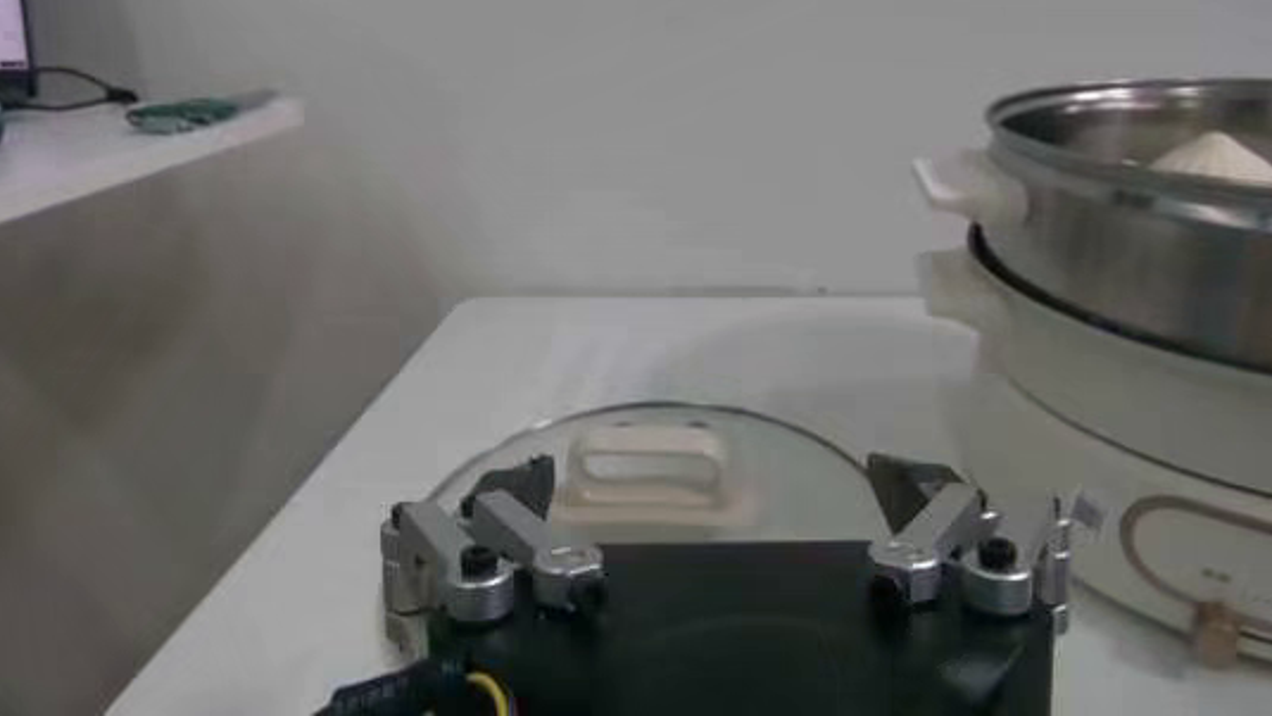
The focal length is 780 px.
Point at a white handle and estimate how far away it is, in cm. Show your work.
Position in the image: (968, 189)
Edge pixels: (923, 189), (1023, 189)
Size in pixels = 1023 − 923 = 100 px
Physical size ≈ 4.6 cm
Depth = focal length × physical size / size in pixels = 780 × 4.6 / 100 = 35.9 cm
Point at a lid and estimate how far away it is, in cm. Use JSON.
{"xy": [674, 472], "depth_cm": 42.7}
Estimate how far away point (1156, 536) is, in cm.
34.6
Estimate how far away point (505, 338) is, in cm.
69.6
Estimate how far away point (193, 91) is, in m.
0.755
